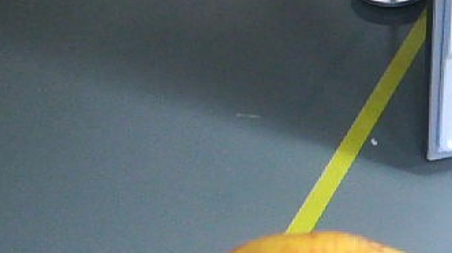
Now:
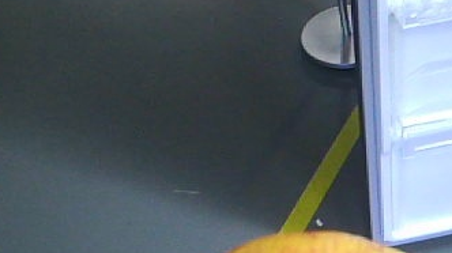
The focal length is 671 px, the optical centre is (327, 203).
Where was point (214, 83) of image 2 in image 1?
[268, 21]
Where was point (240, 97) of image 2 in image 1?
[293, 33]
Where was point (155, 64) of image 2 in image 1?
[211, 4]
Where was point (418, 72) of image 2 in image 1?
out of view
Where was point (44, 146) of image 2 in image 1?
[111, 76]
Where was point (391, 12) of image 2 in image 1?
out of view
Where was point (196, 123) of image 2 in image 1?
[253, 56]
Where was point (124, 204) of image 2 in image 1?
[190, 126]
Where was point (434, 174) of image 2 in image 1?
out of view
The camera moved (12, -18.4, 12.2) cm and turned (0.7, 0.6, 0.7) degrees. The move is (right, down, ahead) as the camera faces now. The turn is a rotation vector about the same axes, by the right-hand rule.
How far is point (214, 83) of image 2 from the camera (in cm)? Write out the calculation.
In image 1: (268, 21)
Lens distortion: small
Without the rotation = (268, 21) rotated by (-0.7, -0.6, -0.7) degrees = (259, 30)
Shift in y = 30 - 83 = -53 px
Pixels from centre = 30 - 203 = -173 px
Depth = (focal length · move down - pixels from centre · move ahead) / shift = (671 · (-18.4) - (-173) · 12.2) / (-53) = (-12346.4 - (-2110.6)) / (-53) = -10235.8 / (-53) = 193.1 cm
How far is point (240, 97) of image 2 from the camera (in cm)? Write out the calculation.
In image 1: (293, 33)
Lens distortion: small
Without the rotation = (293, 33) rotated by (-0.7, -0.6, -0.7) degrees = (284, 42)
Shift in y = 42 - 97 = -55 px
Pixels from centre = 42 - 203 = -161 px
Depth = (focal length · move down - pixels from centre · move ahead) / shift = (671 · (-18.4) - (-161) · 12.2) / (-55) = (-12346.4 - (-1964.2)) / (-55) = -10382.2 / (-55) = 188.8 cm
